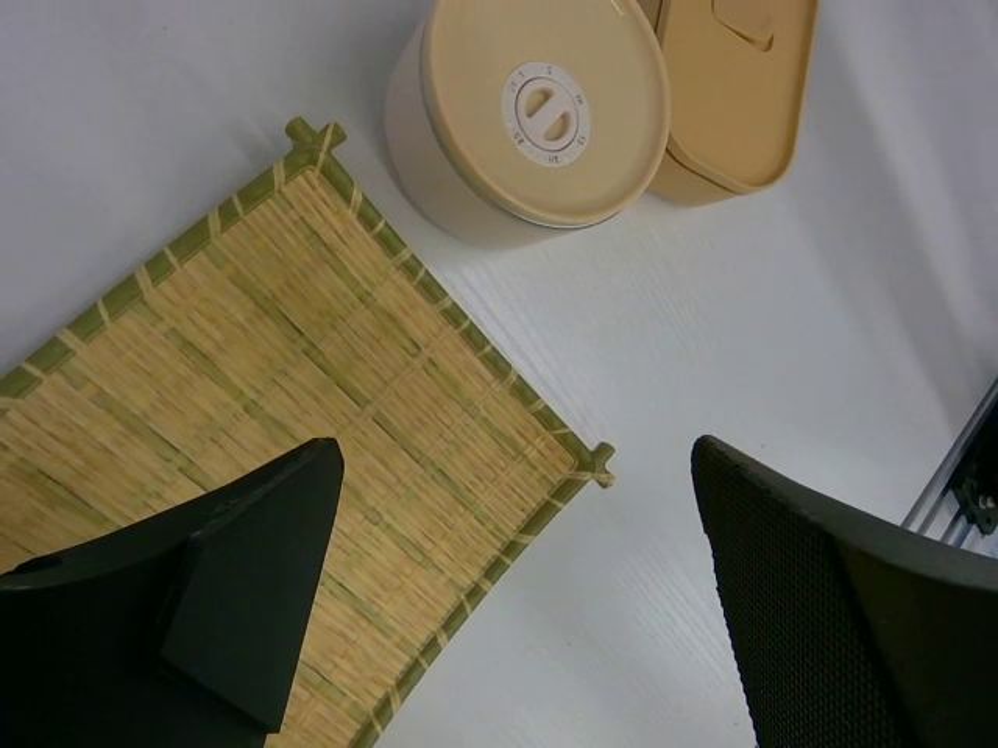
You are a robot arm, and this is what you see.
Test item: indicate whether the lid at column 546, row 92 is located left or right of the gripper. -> right
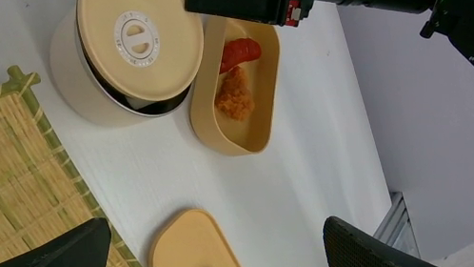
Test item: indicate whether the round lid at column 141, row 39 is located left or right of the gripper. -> left
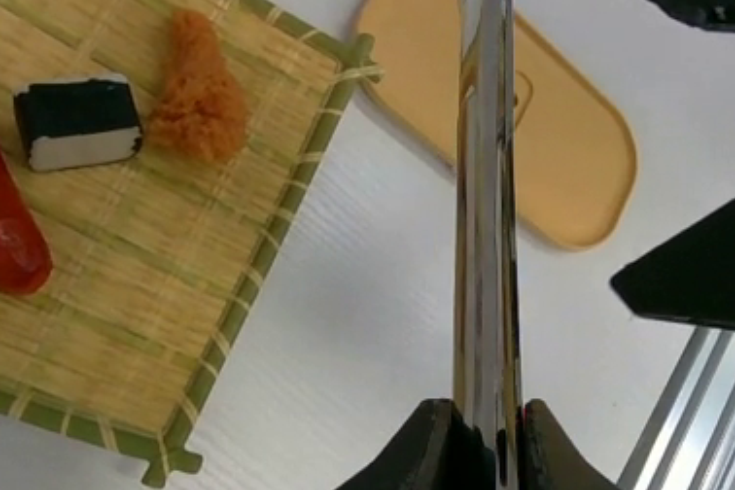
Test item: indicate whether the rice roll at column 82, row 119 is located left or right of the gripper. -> left
